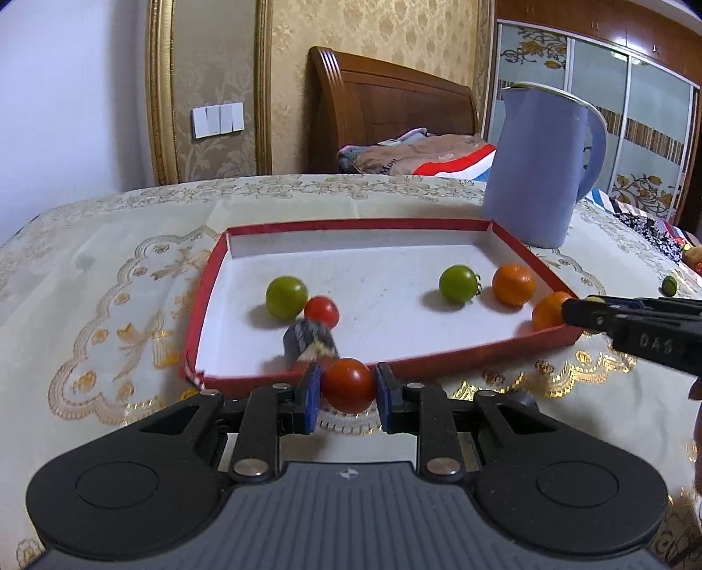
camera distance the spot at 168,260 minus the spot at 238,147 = -58.9cm
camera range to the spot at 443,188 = 60.1cm
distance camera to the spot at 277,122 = 104.1cm
